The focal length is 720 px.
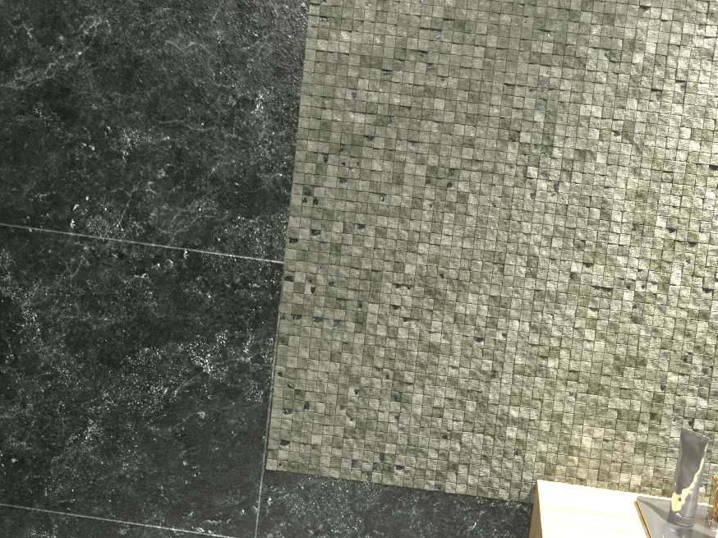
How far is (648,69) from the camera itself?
4.00 feet

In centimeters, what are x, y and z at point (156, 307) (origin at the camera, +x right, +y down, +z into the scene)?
(-38, 7, 146)

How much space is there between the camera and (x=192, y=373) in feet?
4.77

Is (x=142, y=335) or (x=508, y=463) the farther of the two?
(x=142, y=335)

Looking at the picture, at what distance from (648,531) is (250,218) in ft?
2.96

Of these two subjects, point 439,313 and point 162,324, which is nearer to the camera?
point 439,313

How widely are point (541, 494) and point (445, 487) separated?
0.19 metres

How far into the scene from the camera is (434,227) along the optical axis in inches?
52.3

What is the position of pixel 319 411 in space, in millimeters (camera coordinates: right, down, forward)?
(-71, 271, 1406)

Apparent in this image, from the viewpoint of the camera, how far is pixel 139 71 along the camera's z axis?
142 centimetres

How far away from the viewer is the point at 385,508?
1.40 m

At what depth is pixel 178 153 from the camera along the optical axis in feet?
4.66

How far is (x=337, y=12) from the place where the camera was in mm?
1330

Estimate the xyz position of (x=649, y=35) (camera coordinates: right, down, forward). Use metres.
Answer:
(0.52, -0.42, 1.22)

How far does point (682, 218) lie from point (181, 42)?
0.97 m

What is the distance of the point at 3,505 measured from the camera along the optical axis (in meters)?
1.56

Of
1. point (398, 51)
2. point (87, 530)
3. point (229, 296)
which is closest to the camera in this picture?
point (398, 51)

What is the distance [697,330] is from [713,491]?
63.2ft

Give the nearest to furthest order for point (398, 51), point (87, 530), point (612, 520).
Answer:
point (612, 520) → point (398, 51) → point (87, 530)

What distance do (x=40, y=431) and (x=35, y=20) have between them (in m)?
0.78

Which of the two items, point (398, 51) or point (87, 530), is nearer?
point (398, 51)

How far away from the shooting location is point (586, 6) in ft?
4.05

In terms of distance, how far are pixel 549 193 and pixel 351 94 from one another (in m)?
0.41
